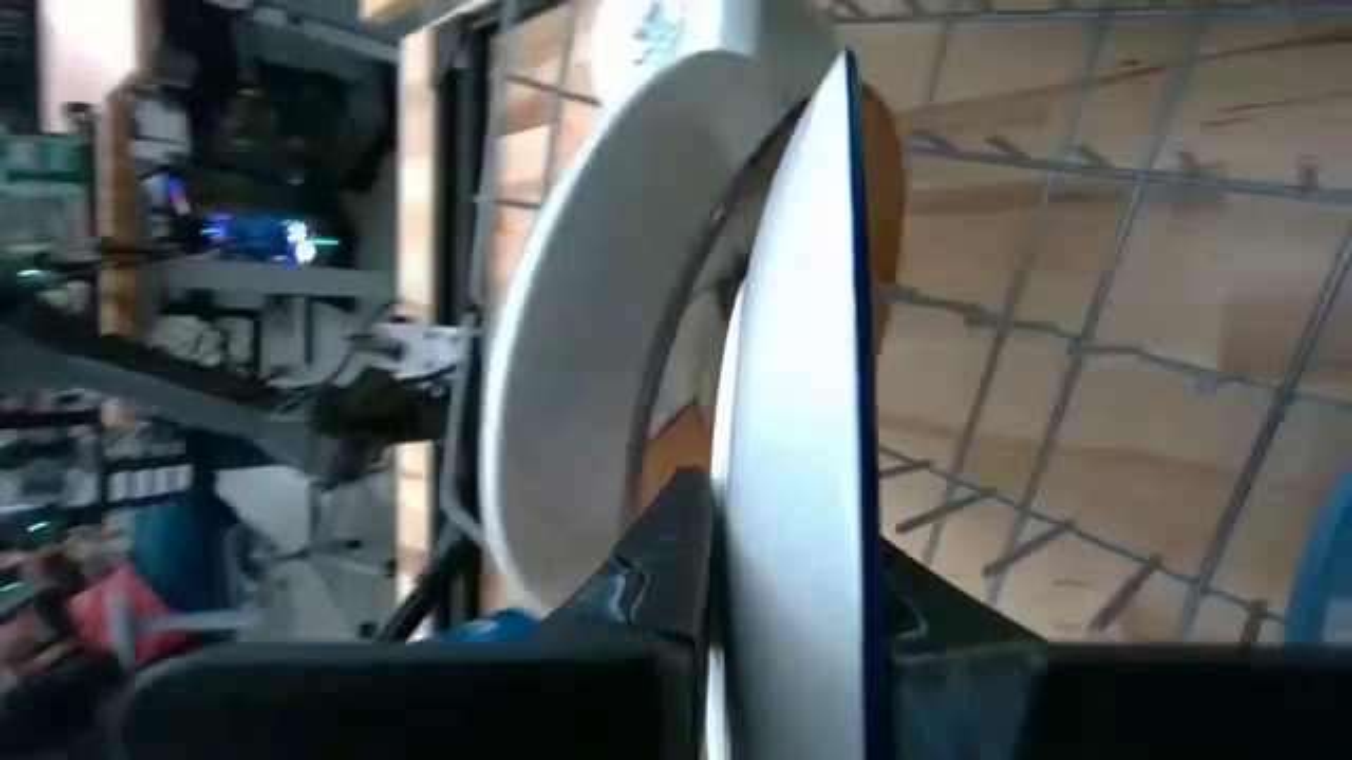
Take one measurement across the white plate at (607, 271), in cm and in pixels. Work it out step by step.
Physical span ≈ 17.7 cm
Opposite edges: (504, 573), (698, 53)
Span in pixels = sqrt((698 - 504)^2 + (573 - 53)^2) = 555 px
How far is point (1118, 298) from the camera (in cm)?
30.8
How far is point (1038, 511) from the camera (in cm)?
33.6
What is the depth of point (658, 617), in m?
0.062
